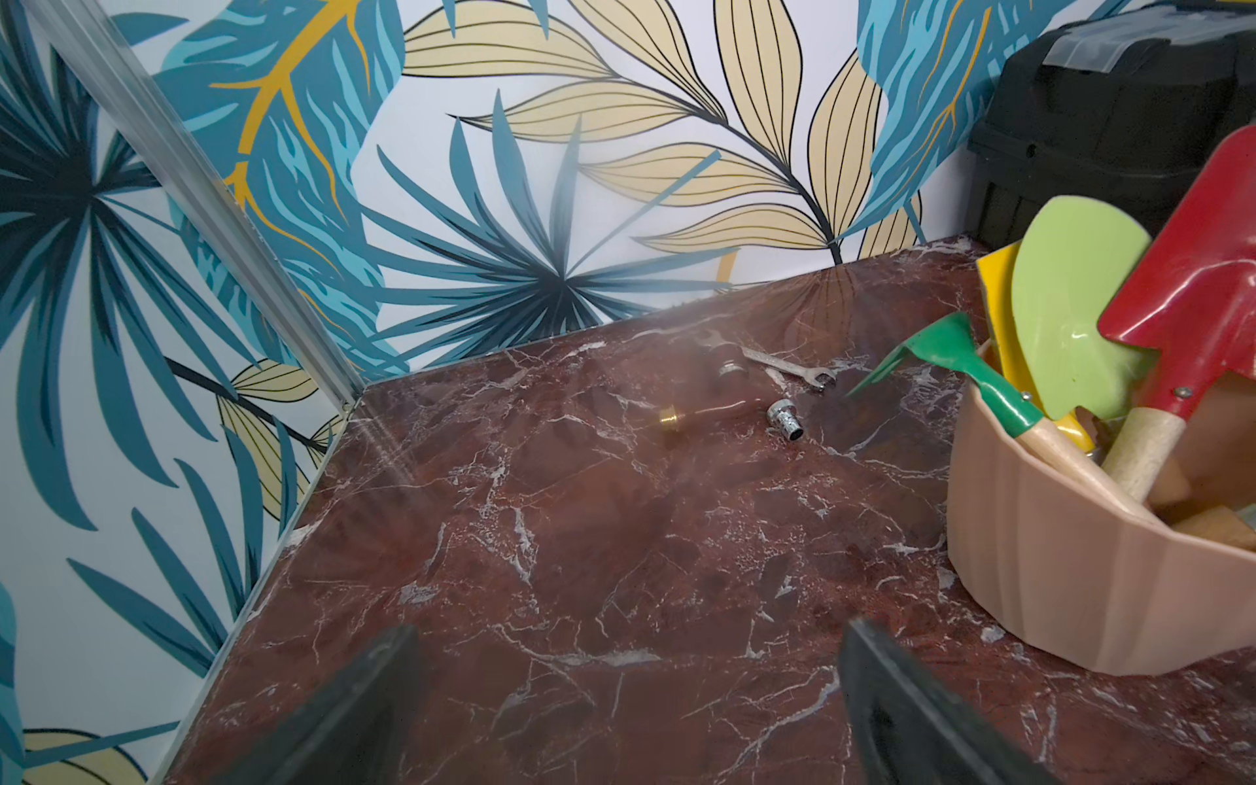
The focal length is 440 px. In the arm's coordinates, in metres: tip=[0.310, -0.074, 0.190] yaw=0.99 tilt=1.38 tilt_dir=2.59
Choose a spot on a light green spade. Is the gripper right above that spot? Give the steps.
Light green spade: at (1074, 299)
Going straight down, the gripper lands: below the image
Offset right in the image: about 0.217 m
Offset up in the image: about 0.152 m
Image right, in the arm's axes = (cos(yaw), sin(yaw)) = (cos(0.99), sin(0.99)) = (0.549, 0.836)
Image up, in the arm's axes = (-sin(yaw), cos(yaw)) = (-0.836, 0.549)
Move = offset right * image right + offset up * image up = 0.217 * (0.549, 0.836) + 0.152 * (-0.836, 0.549) = (-0.008, 0.265) m
Target = tip + move = (0.310, -0.074) + (-0.008, 0.265) = (0.302, 0.191) m
Length of the move = sqrt((-0.008)^2 + 0.265^2) = 0.265 m
Lined up (within 0.02 m)? 0.265 >= 0.02, so no
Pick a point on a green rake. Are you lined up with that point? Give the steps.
Green rake: at (943, 347)
Going straight down, the gripper lands: below the image
Offset right in the image: about 0.146 m
Offset up in the image: about 0.132 m
Image right, in the arm's axes = (cos(yaw), sin(yaw)) = (cos(0.99), sin(0.99)) = (0.549, 0.836)
Image up, in the arm's axes = (-sin(yaw), cos(yaw)) = (-0.836, 0.549)
Move = offset right * image right + offset up * image up = 0.146 * (0.549, 0.836) + 0.132 * (-0.836, 0.549) = (-0.030, 0.195) m
Target = tip + move = (0.310, -0.074) + (-0.030, 0.195) = (0.280, 0.121) m
Length of the move = sqrt((-0.030)^2 + 0.195^2) = 0.197 m
Lined up (within 0.02 m)? 0.197 >= 0.02, so no
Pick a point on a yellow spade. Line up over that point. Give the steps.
Yellow spade: at (1000, 292)
Going straight down, the gripper lands: below the image
Offset right in the image: about 0.178 m
Offset up in the image: about 0.150 m
Image right, in the arm's axes = (cos(yaw), sin(yaw)) = (cos(0.99), sin(0.99)) = (0.549, 0.836)
Image up, in the arm's axes = (-sin(yaw), cos(yaw)) = (-0.836, 0.549)
Move = offset right * image right + offset up * image up = 0.178 * (0.549, 0.836) + 0.150 * (-0.836, 0.549) = (-0.028, 0.231) m
Target = tip + move = (0.310, -0.074) + (-0.028, 0.231) = (0.282, 0.157) m
Length of the move = sqrt((-0.028)^2 + 0.231^2) = 0.233 m
Already lined up (within 0.02 m)? 0.233 >= 0.02, so no
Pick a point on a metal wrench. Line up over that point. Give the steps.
Metal wrench: at (780, 364)
Going straight down, the gripper lands: below the image
Offset right in the image: about 0.123 m
Offset up in the image: about 0.304 m
Image right, in the arm's axes = (cos(yaw), sin(yaw)) = (cos(0.99), sin(0.99)) = (0.549, 0.836)
Image up, in the arm's axes = (-sin(yaw), cos(yaw)) = (-0.836, 0.549)
Move = offset right * image right + offset up * image up = 0.123 * (0.549, 0.836) + 0.304 * (-0.836, 0.549) = (-0.187, 0.270) m
Target = tip + move = (0.310, -0.074) + (-0.187, 0.270) = (0.123, 0.196) m
Length of the move = sqrt((-0.187)^2 + 0.270^2) = 0.328 m
Already lined up (within 0.02 m)? 0.328 >= 0.02, so no
